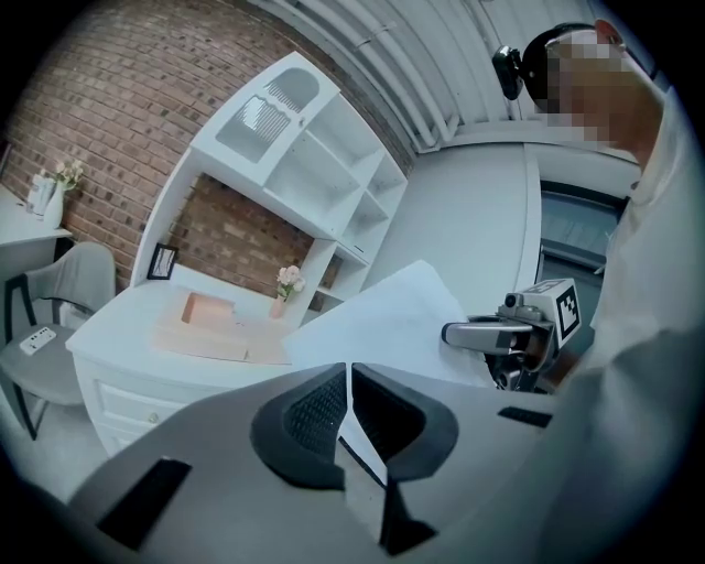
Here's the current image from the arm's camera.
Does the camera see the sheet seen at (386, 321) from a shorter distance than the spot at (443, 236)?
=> yes
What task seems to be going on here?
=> Handling a large white sheet
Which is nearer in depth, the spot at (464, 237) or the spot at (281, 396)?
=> spot at (281, 396)
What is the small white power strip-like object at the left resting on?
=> It is resting on the seat of the grey chair.
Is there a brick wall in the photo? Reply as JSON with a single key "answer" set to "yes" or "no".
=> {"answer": "yes"}
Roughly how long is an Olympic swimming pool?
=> 50 metres
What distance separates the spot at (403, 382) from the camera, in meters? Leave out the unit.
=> 0.071
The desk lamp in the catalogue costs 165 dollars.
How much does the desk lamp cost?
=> 165 dollars
